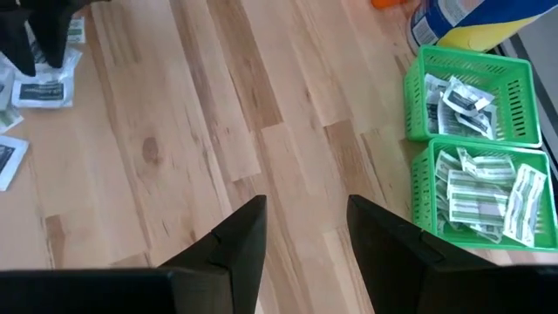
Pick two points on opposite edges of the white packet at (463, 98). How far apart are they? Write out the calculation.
Real span ~ 4.8 cm
Endpoints: (445, 90), (483, 108)
Span in pixels = sqrt((483 - 445)**2 + (108 - 90)**2) = 42 px
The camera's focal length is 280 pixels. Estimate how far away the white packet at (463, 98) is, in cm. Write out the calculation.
Depth = focal length * real span / span in pixels = 280 * 4.8 / 42 = 32.0 cm
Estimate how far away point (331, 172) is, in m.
0.34
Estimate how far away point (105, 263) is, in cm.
27.7
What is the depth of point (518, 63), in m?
0.35
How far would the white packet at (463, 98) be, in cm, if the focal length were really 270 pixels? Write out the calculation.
Depth = focal length * real span / span in pixels = 270 * 4.8 / 42 = 30.9 cm
